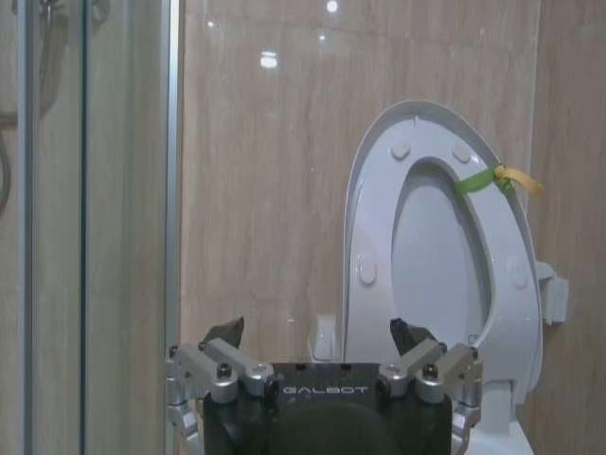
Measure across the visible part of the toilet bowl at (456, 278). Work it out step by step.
True span ≈ 37.7 cm
Edges: (344, 266), (538, 287)
Span in the image = √((538 - 344)² + (287 - 266)²) = 195 px
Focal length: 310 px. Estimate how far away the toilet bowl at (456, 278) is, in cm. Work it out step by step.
Depth = focal length · true span / span in the image = 310 · 37.7 / 195 = 59.9 cm
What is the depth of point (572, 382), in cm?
81.7
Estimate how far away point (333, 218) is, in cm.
89.2
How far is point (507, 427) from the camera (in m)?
0.582
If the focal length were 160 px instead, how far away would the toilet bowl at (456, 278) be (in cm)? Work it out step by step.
Depth = focal length · true span / span in the image = 160 · 37.7 / 195 = 30.9 cm
